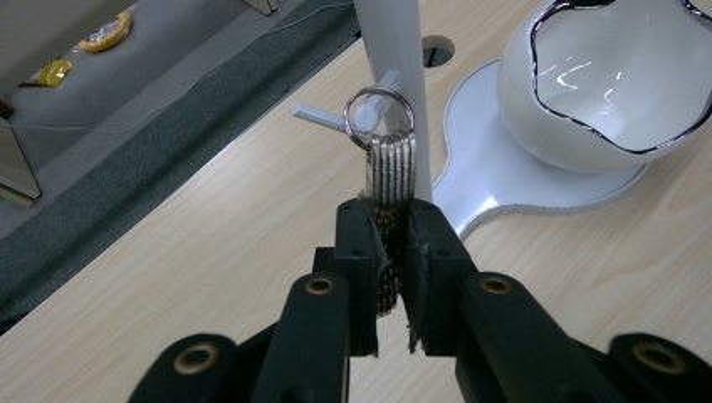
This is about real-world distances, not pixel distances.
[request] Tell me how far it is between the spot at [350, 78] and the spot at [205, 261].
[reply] ~9.6 in
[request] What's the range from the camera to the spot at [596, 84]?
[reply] The camera is 11.1 in from the spot at [596, 84].
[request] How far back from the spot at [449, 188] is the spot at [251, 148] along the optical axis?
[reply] It's 3.4 in deeper.
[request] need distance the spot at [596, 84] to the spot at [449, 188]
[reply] Around 5.4 in.
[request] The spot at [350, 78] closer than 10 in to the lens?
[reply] no
